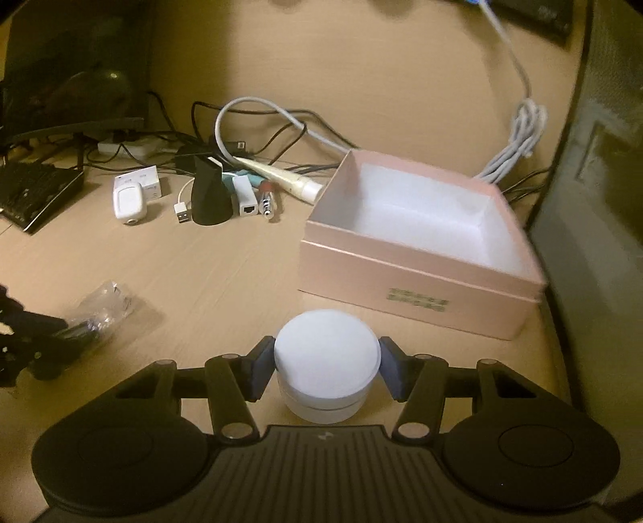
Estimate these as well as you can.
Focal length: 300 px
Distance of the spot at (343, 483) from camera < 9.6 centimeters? Yes
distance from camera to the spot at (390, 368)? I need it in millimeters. Around 109 millimeters.
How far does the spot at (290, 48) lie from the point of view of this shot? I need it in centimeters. Somewhere near 34.7 centimeters.
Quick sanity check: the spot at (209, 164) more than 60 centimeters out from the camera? No
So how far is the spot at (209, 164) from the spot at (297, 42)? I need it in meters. About 0.241 meters apart.
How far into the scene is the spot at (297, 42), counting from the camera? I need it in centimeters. Around 33.8 centimeters.
